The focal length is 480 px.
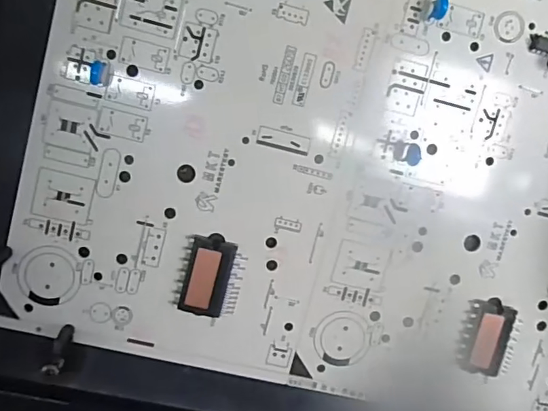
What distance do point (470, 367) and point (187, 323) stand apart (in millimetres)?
132

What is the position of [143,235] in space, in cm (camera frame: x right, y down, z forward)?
(-5.6, 1.2, 20.6)

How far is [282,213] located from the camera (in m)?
0.211

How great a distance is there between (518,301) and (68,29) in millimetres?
231

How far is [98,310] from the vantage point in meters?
0.211

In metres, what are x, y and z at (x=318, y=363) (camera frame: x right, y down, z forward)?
(0.020, 0.071, 0.228)

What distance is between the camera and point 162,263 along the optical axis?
21.1 cm

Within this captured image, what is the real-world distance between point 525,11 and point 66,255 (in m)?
0.221

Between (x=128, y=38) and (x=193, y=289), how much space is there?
0.352 ft

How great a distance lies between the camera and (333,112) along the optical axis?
0.203 meters

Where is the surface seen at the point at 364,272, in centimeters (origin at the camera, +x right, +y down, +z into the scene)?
(4.0, 2.9, 22.1)

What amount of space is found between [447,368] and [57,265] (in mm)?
182

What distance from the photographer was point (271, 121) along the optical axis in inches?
7.89

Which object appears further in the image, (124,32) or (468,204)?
(468,204)

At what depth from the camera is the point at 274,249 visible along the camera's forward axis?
0.703ft

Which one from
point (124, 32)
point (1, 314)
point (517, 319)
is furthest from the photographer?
point (517, 319)

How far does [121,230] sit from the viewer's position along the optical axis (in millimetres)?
204

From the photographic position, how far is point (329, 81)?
7.86 inches

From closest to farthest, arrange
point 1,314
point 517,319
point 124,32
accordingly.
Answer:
point 124,32, point 1,314, point 517,319

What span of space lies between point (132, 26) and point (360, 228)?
0.421 ft

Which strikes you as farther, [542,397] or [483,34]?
[542,397]

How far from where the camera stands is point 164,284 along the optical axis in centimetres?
21.3

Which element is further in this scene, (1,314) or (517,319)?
(517,319)
